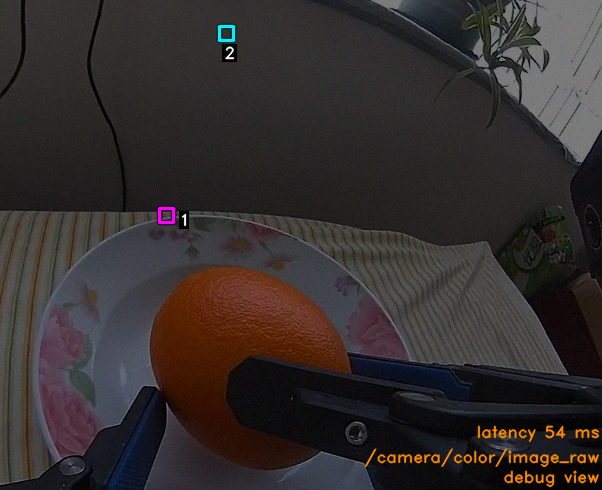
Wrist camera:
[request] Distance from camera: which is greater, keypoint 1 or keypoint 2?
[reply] keypoint 2
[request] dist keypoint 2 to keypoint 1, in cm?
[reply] 18.9 cm
